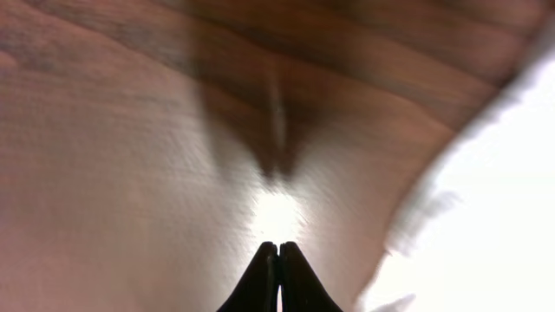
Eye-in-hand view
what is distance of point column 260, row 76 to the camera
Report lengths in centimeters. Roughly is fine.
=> It's 9 cm away.
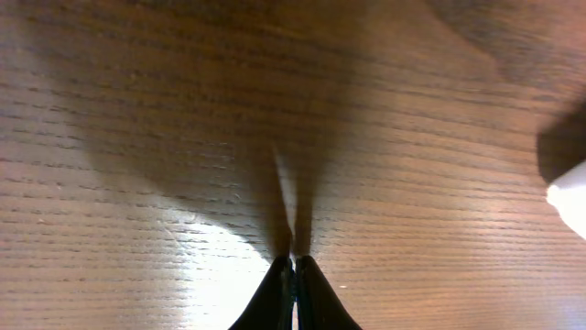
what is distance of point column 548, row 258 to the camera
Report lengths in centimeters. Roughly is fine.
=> It's 13 cm away.
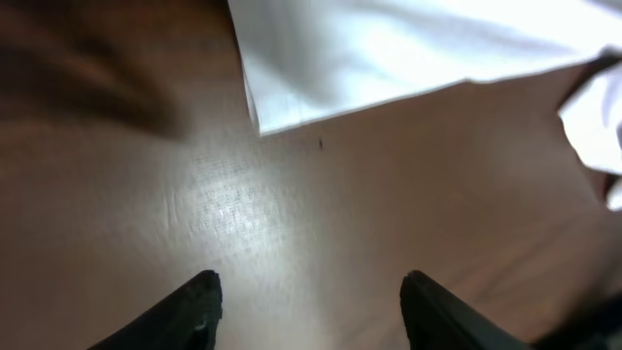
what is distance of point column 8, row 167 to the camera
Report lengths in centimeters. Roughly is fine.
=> It's 11 cm away.
